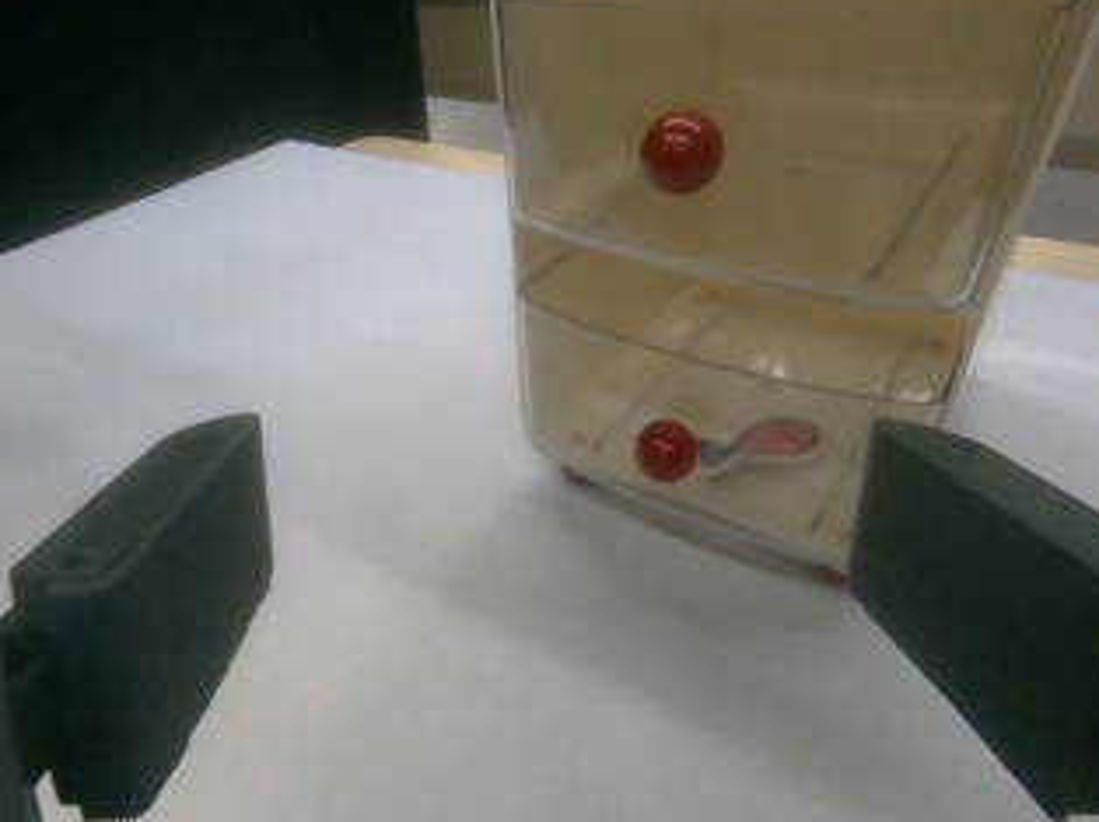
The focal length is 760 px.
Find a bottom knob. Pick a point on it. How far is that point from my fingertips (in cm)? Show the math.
Where the fingertips would meet: pixel (548, 460), depth ≈ 11.2 cm
Bottom knob: pixel (663, 449), depth ≈ 20.1 cm
Forward = object depth − fingertip depth = 20.1 − 11.2 = 8.9 cm
Right of the fingertips ≈ 3.7 cm
Down from the fingertips ≈ 0.4 cm
Total distance = √(forward² + right² + down²) = √(8.9² + 3.7² + 0.4²) = 9.6 cm
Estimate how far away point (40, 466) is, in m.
0.31
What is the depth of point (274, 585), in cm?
25.1
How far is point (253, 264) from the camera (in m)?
0.45
